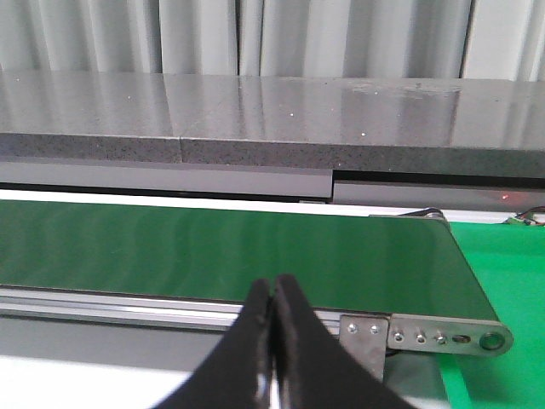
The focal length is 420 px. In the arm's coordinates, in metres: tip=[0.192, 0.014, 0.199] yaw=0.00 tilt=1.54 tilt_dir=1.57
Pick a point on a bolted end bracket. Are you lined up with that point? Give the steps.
Bolted end bracket: pixel (362, 332)
Going straight down, the gripper lands: below the image
Gap right in the image: about 0.063 m
Gap up in the image: about 0.146 m
Image right, in the arm's axes = (cos(yaw), sin(yaw)) = (cos(0.00), sin(0.00)) = (1.000, 0.000)
Image up, in the arm's axes = (-sin(yaw), cos(yaw)) = (0.000, 1.000)
Move = gap right * image right + gap up * image up = 0.063 * (1.000, 0.000) + 0.146 * (0.000, 1.000) = (0.063, 0.146) m
New position = tip + move = (0.192, 0.014) + (0.063, 0.146) = (0.255, 0.160) m
Distance to move = sqrt(0.063^2 + 0.146^2) = 0.159 m
Lined up (within 0.02 m)? 0.159 >= 0.02, so no
